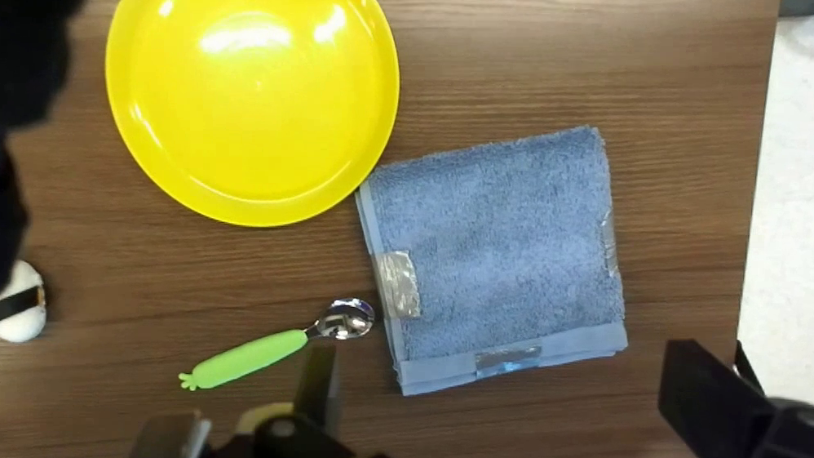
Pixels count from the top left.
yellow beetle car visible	No.
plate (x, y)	253,115
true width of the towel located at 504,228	176 mm.
